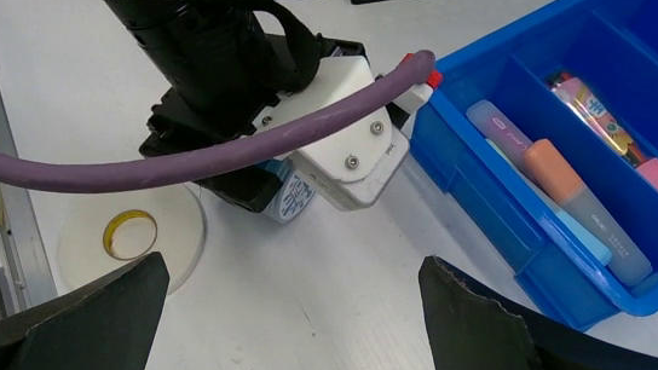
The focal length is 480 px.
Question: Does the blue-topped container at pixel (630, 11) lie closer than 980 millimetres to the tips of the claw? Return JSON.
Answer: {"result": true}

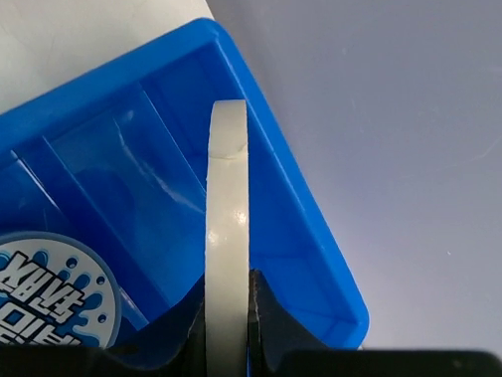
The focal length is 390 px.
Question: Does the blue tray at pixel (96, 162) lie closer than 50 millimetres to the tips of the claw? Return JSON.
Answer: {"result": false}

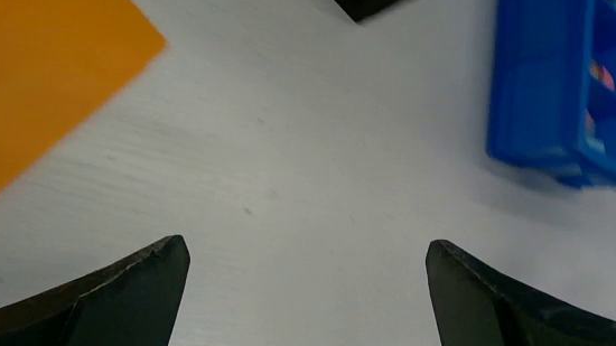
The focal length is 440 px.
Question: Does the blue-topped container at pixel (559, 25) lie closer than 800 millimetres to the tips of the claw? Return JSON.
Answer: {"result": true}

